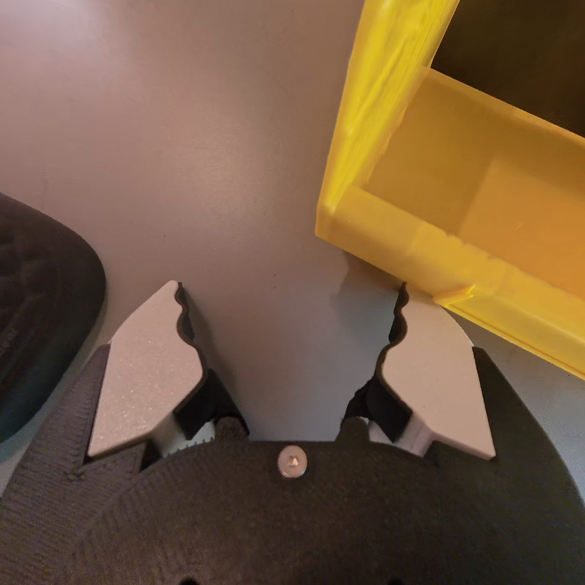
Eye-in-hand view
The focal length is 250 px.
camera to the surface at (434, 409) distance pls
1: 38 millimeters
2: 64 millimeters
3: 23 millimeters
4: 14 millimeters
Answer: 2
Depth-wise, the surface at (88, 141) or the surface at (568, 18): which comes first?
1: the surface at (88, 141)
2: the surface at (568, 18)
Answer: 2
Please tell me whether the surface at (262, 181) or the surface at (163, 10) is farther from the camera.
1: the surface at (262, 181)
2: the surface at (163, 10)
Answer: 2
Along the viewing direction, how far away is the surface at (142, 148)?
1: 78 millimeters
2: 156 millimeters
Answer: 2
